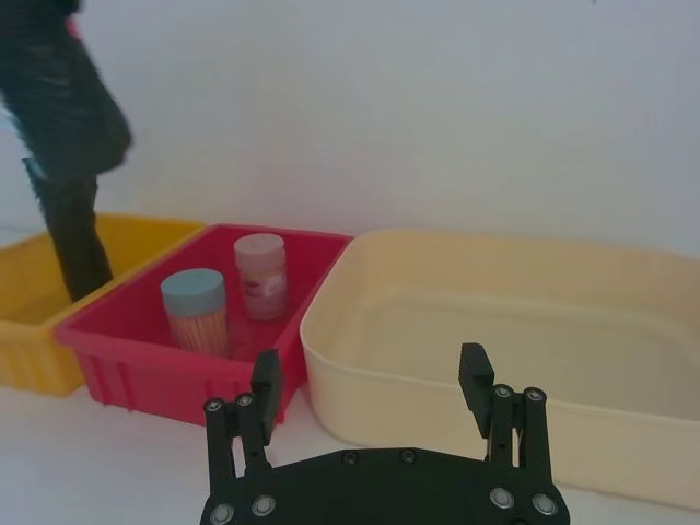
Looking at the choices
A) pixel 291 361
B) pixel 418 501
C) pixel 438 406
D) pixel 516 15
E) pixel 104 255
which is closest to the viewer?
pixel 418 501

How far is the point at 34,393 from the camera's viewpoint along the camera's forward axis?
357 mm

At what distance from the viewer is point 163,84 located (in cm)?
54.9

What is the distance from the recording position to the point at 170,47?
0.523 meters

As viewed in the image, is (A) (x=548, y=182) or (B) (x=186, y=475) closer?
(B) (x=186, y=475)

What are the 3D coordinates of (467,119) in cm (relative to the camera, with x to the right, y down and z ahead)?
(12.4, -15.4, 46.0)

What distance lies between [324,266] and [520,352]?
229mm

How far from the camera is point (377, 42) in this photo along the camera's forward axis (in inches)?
17.73

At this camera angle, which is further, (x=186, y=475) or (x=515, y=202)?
(x=515, y=202)

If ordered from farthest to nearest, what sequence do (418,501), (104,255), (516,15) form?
(104,255), (516,15), (418,501)

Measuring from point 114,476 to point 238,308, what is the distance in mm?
200

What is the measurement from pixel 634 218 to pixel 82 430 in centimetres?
55.4

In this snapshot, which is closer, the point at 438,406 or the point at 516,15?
the point at 438,406

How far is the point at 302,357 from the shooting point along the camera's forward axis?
1.141 feet

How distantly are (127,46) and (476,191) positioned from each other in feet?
1.523

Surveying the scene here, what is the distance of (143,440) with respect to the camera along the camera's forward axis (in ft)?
1.064

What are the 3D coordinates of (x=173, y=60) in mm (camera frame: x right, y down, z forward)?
(-222, -251, 530)

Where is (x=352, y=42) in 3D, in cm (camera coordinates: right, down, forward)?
(0.1, -23.6, 45.8)

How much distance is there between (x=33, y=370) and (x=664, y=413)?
1.671 ft

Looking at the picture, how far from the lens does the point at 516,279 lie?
0.484m

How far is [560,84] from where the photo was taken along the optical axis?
417 mm

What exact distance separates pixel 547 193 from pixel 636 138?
3.73 inches

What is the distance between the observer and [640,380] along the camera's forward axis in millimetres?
382
